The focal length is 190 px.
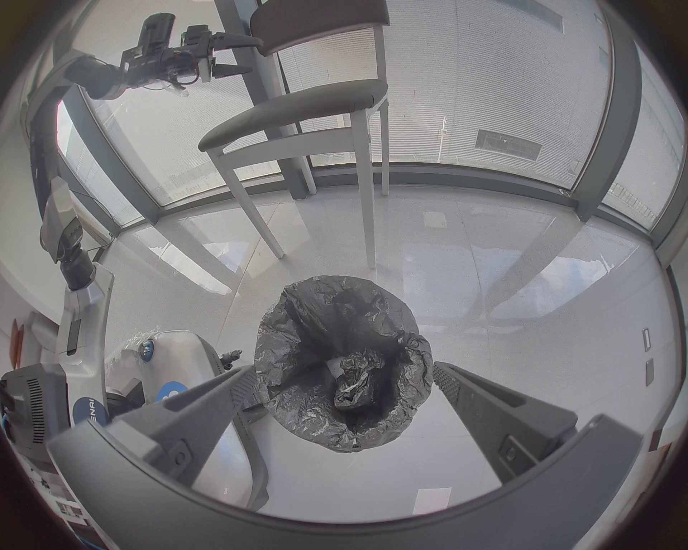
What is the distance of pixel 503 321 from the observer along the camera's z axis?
1.285 feet

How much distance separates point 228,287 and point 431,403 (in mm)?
723

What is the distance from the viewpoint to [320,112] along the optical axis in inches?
7.88

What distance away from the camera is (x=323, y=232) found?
66.5cm

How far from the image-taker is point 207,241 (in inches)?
30.52

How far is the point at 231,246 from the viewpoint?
0.722 metres

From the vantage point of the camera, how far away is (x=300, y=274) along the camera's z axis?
0.589 m

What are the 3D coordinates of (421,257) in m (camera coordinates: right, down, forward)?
(0.245, -0.054, 0.545)

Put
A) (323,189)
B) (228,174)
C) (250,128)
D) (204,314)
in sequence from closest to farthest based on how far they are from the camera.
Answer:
(250,128)
(228,174)
(204,314)
(323,189)

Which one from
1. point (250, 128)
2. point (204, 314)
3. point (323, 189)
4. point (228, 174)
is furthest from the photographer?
point (323, 189)

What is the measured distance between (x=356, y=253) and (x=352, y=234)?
87mm

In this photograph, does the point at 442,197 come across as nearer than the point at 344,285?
No

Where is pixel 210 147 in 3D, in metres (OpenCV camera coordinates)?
(-0.262, -0.254, 0.273)

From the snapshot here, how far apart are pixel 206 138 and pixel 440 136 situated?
810mm

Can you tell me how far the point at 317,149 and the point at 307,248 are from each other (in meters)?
0.391

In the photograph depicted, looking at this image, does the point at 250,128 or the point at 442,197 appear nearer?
the point at 250,128

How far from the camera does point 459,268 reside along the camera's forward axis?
1.652ft

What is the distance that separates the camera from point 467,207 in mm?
637

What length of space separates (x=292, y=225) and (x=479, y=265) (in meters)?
0.683

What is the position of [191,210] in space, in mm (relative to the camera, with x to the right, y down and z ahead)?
(-1021, -436, 991)

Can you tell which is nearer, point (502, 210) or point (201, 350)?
point (201, 350)

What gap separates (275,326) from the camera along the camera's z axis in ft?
0.905

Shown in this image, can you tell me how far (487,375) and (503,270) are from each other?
1.089ft
